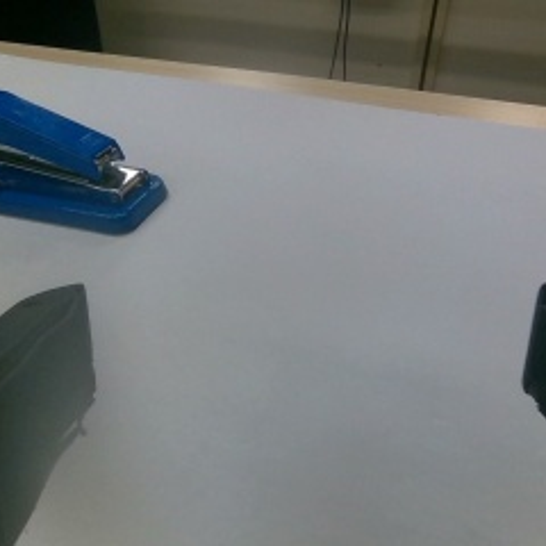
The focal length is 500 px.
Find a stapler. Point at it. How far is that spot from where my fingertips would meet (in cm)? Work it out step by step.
Where the fingertips would meet: pixel (302, 301), depth: about 11.2 cm
Stapler: pixel (37, 169), depth: about 27.0 cm
Forward = object depth - fingertip depth = 27.0 - 11.2 = 15.8 cm
Right of the fingertips: about -13.2 cm
Down from the fingertips: about -6.3 cm
Total distance = sqrt(forward^2 + right^2 + down^2) = sqrt(15.8^2 + (-13.2)^2 + (-6.3)^2) = 21.5 cm
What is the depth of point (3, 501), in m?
0.063
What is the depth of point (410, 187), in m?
0.285
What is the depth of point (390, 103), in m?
0.440
